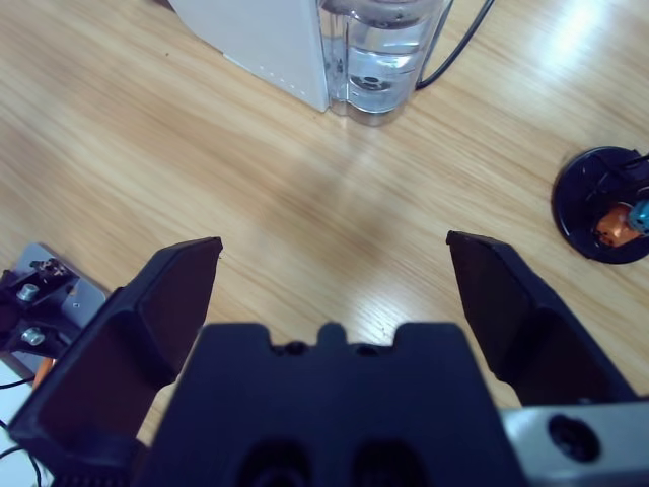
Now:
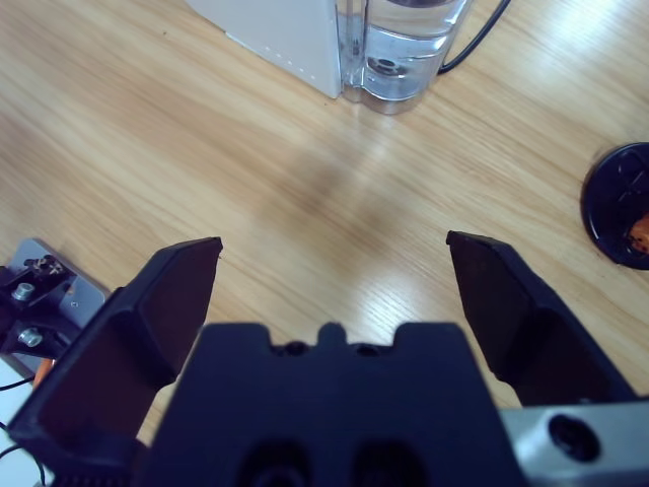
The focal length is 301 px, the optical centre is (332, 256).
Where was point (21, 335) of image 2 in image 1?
[24, 334]
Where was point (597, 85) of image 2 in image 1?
[563, 97]
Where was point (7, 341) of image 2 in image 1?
[10, 339]
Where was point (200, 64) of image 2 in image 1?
[200, 82]
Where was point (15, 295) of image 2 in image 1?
[20, 296]
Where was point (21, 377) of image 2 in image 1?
[21, 378]
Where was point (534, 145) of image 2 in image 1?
[506, 152]
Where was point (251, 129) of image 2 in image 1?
[247, 140]
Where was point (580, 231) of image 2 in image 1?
[552, 229]
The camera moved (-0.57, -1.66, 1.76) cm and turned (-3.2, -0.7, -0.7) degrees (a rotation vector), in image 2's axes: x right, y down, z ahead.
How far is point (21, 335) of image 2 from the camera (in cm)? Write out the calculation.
Match in image 1: (24, 334)
Lens distortion: too large to triangulate
Depth ≈ 25.4 cm
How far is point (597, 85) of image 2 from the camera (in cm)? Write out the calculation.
Match in image 1: (563, 97)
Lens distortion: too large to triangulate
Depth ≈ 26.1 cm
